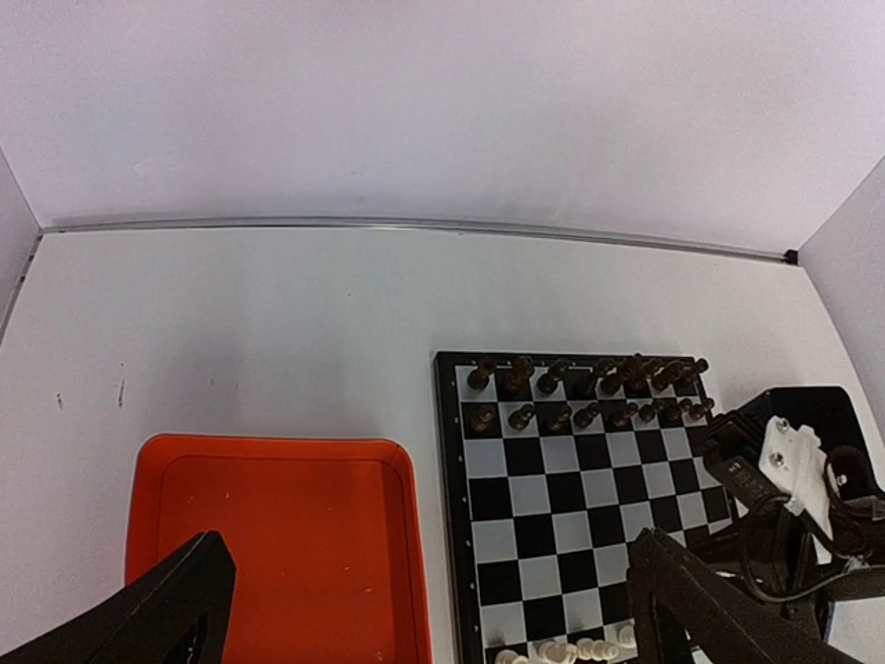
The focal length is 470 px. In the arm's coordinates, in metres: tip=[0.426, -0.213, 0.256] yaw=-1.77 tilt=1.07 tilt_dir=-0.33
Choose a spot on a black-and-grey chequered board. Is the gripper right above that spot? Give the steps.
Black-and-grey chequered board: pixel (548, 508)
Spot straight below the gripper: (349, 596)
Offset right in the image ≈ 0.146 m
Offset up in the image ≈ 0.067 m
Image right, in the arm's axes = (cos(yaw), sin(yaw)) = (cos(-1.77), sin(-1.77)) = (-0.198, -0.980)
Image up, in the arm's axes = (-sin(yaw), cos(yaw)) = (0.980, -0.198)
Move = offset right × image right + offset up × image up = 0.146 × (-0.198, -0.980) + 0.067 × (0.980, -0.198) = (0.037, -0.156) m
Target = tip + move = (0.426, -0.213) + (0.037, -0.156) = (0.463, -0.369) m
Distance to move = √(0.037² + (-0.156)²) = 0.160 m
Lined up (within 0.02 m)? 0.160 ≥ 0.02, so no
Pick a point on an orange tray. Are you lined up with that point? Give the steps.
Orange tray: pixel (314, 518)
Spot straight below the gripper: (349, 596)
Offset right in the image ≈ -0.028 m
Offset up in the image ≈ 0.056 m
Image right, in the arm's axes = (cos(yaw), sin(yaw)) = (cos(-1.77), sin(-1.77)) = (-0.198, -0.980)
Image up, in the arm's axes = (-sin(yaw), cos(yaw)) = (0.980, -0.198)
Move = offset right × image right + offset up × image up = -0.028 × (-0.198, -0.980) + 0.056 × (0.980, -0.198) = (0.060, 0.016) m
Target = tip + move = (0.426, -0.213) + (0.060, 0.016) = (0.486, -0.197) m
Distance to move = √(0.060² + 0.016²) = 0.062 m
Lined up (within 0.02 m)? 0.062 ≥ 0.02, so no
